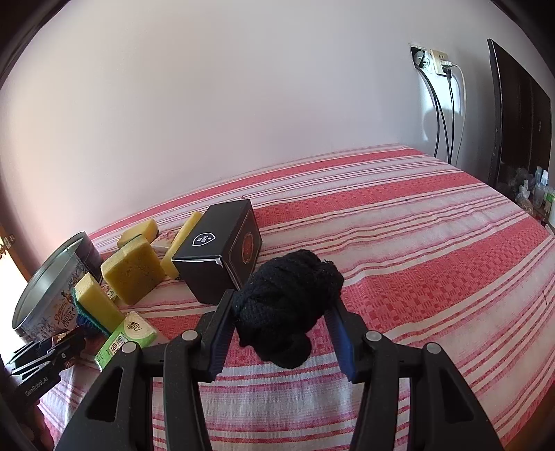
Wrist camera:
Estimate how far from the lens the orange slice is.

not in view

Need depth of the black sock ball from the camera.

about 0.088 m

the depth at the spot at (387, 149)?

about 0.450 m

Kindly provide the distance between the spot at (285, 351) and the spot at (242, 350).

about 0.078 m

